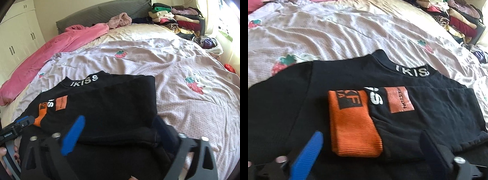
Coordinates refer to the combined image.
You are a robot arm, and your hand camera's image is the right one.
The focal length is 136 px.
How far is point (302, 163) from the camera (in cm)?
7.3
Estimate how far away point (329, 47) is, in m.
0.243
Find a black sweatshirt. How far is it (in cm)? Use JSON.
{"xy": [436, 110], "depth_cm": 21.5}
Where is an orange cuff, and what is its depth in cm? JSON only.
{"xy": [352, 126], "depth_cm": 15.0}
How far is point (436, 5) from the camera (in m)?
1.210
